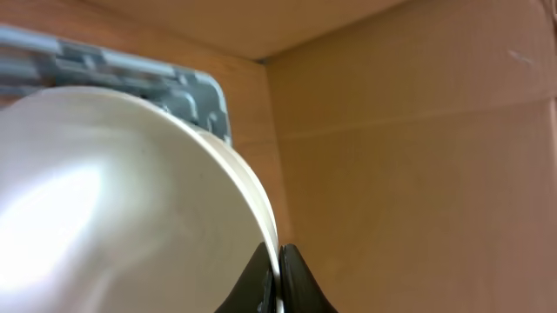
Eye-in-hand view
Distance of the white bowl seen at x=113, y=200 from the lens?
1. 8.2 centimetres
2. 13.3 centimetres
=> 2
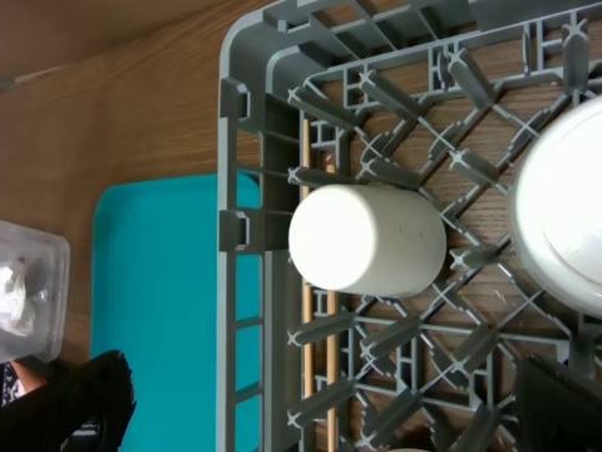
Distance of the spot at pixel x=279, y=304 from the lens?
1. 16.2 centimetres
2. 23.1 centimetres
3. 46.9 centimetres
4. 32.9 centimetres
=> 4
